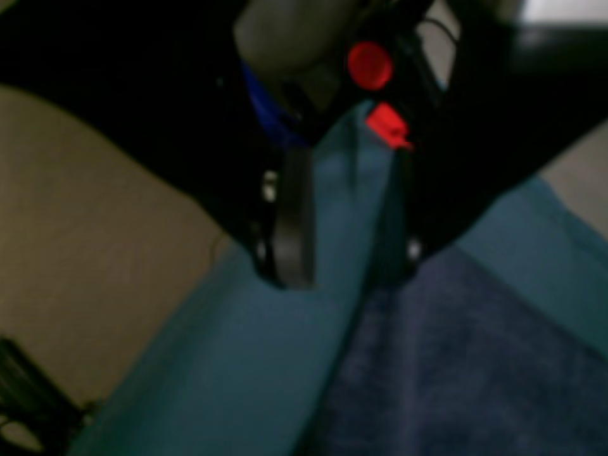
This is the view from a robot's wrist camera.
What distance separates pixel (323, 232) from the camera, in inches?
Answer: 5.5 inches
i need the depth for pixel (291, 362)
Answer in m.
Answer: 0.116 metres
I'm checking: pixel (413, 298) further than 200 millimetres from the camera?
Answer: No
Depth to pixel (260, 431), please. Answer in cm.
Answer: 10.5 centimetres
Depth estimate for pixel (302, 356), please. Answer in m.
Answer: 0.118 metres
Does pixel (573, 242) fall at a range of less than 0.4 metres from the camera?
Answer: Yes
